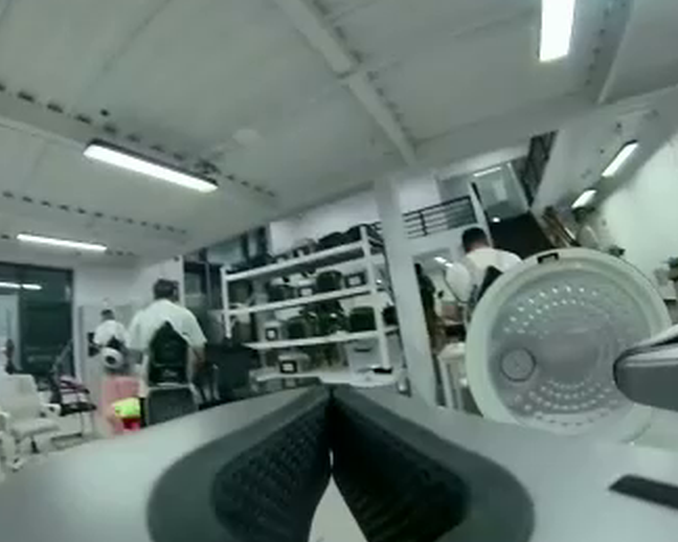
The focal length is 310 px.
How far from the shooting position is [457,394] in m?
2.85

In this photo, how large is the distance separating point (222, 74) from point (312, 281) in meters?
2.27

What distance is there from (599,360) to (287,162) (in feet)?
10.77

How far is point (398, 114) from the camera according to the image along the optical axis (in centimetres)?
265.3

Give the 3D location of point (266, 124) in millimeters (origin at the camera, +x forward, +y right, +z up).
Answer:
(2517, -625, 1270)

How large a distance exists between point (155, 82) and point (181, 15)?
595mm

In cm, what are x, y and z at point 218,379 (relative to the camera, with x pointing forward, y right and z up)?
(309.8, -123.0, -114.8)

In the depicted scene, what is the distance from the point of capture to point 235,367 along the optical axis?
3.22 m

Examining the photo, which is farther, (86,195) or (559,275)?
(86,195)

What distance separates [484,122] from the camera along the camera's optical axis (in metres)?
2.93

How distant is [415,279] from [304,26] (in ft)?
8.13

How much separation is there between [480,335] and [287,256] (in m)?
3.26

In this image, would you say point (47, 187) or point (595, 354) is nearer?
point (595, 354)

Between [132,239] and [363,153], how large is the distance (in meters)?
3.52

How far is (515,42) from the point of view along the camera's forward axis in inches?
72.82

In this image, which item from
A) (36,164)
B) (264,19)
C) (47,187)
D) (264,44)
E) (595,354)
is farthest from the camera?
(47,187)

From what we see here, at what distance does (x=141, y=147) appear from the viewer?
7.932 feet

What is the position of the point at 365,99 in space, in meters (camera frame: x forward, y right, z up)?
(2.111, 0.202, 1.255)

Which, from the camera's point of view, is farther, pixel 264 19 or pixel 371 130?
pixel 371 130

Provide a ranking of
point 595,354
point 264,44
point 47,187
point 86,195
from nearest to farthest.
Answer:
1. point 595,354
2. point 264,44
3. point 47,187
4. point 86,195

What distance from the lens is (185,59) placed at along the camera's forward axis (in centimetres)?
163.2

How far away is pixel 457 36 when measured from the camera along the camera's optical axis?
1.78 m

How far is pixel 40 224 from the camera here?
3190 mm
